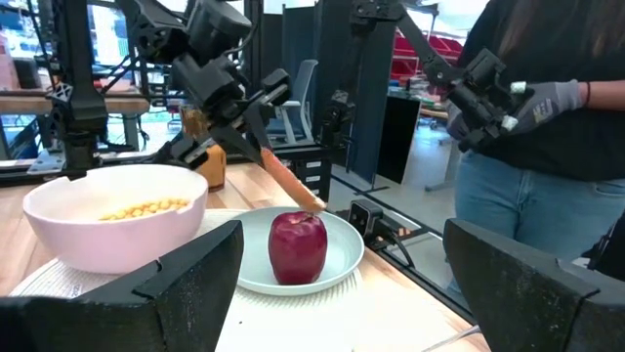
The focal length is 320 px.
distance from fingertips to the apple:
221 millimetres
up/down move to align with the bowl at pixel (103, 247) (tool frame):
down 113 millimetres
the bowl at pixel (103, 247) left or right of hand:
left
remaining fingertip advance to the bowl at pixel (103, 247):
170 millimetres
